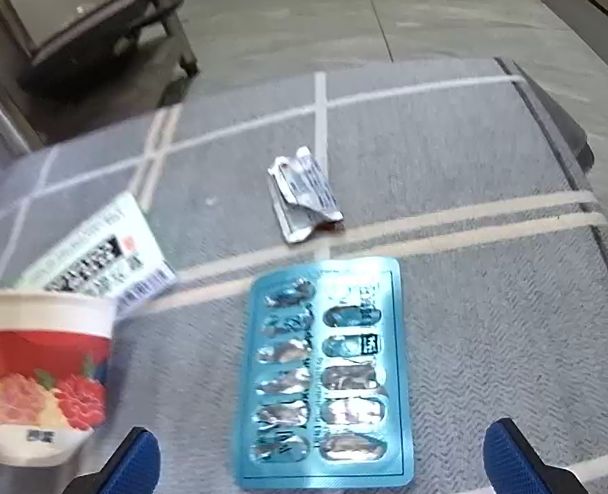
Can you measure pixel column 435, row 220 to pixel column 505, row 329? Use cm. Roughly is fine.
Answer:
6 cm.
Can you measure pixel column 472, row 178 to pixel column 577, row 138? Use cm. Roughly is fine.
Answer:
20 cm.
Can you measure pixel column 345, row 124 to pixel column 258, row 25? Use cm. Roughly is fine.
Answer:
91 cm.
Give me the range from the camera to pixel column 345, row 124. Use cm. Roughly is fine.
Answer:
26 cm.
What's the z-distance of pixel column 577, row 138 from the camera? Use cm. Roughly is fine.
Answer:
32 cm.
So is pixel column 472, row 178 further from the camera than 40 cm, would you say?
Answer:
No.
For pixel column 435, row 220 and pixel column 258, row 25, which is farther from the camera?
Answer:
Pixel column 258, row 25.
